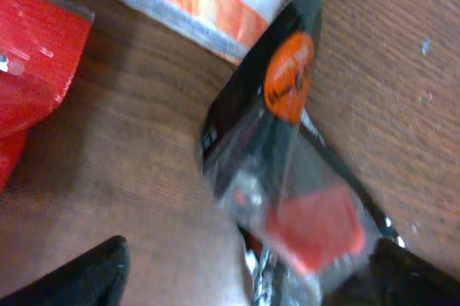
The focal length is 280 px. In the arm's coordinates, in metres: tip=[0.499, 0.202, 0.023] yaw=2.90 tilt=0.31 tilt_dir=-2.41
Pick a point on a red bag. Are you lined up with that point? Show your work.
Red bag: pixel (29, 34)
Going straight down, the gripper lands at: (237, 218)
Error right in the image ~ -0.064 m
Error up in the image ~ 0.069 m
Image right, in the arm's axes = (cos(yaw), sin(yaw)) = (cos(2.90), sin(2.90)) = (-0.971, 0.239)
Image up, in the arm's axes = (-sin(yaw), cos(yaw)) = (-0.239, -0.971)
Move = error right * image right + error up * image up = -0.064 * (-0.971, 0.239) + 0.069 * (-0.239, -0.971) = (0.046, -0.082) m
New position = tip + move = (0.499, 0.202) + (0.046, -0.082) = (0.545, 0.120) m
Distance to move = sqrt(0.046**2 + (-0.082)**2) = 0.094 m
Lined up (within 0.02 m)? 0.094 >= 0.02, so no
